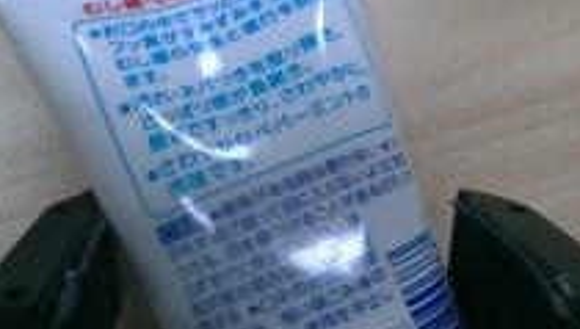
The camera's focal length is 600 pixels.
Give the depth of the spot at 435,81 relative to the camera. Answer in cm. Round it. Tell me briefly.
Roughly 12cm.
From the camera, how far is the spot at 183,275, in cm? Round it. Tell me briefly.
Maybe 8cm.
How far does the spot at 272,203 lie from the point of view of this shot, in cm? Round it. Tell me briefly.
Depth: 8cm.
